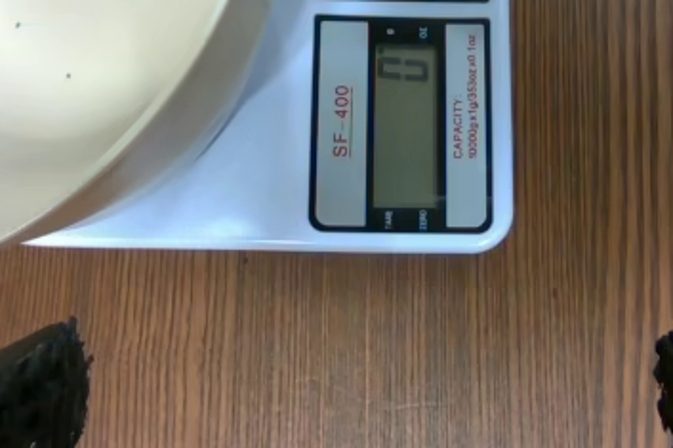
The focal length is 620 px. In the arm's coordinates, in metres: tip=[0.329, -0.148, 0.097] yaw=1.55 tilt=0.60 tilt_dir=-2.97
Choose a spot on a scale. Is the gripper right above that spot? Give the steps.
Scale: at (355, 162)
Spot straight below the gripper: (430, 293)
Offset right in the image ~ -0.022 m
Offset up in the image ~ 0.041 m
Image right, in the arm's axes = (cos(yaw), sin(yaw)) = (cos(1.55), sin(1.55)) = (0.021, 1.000)
Image up, in the arm's axes = (-sin(yaw), cos(yaw)) = (-1.000, 0.021)
Move = offset right * image right + offset up * image up = -0.022 * (0.021, 1.000) + 0.041 * (-1.000, 0.021) = (-0.041, -0.021) m
New position = tip + move = (0.329, -0.148) + (-0.041, -0.021) = (0.288, -0.169) m
Length of the move = sqrt((-0.041)**2 + (-0.021)**2) = 0.046 m
Lined up (within 0.02 m)? 0.046 >= 0.02, so no
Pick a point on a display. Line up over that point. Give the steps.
Display: at (407, 60)
Spot straight below the gripper: (430, 293)
Offset right in the image ~ -0.007 m
Offset up in the image ~ 0.074 m
Image right, in the arm's axes = (cos(yaw), sin(yaw)) = (cos(1.55), sin(1.55)) = (0.021, 1.000)
Image up, in the arm's axes = (-sin(yaw), cos(yaw)) = (-1.000, 0.021)
Move = offset right * image right + offset up * image up = -0.007 * (0.021, 1.000) + 0.074 * (-1.000, 0.021) = (-0.074, -0.005) m
New position = tip + move = (0.329, -0.148) + (-0.074, -0.005) = (0.255, -0.153) m
Length of the move = sqrt((-0.074)**2 + (-0.005)**2) = 0.074 m
Already lined up (within 0.02 m)? 0.074 >= 0.02, so no
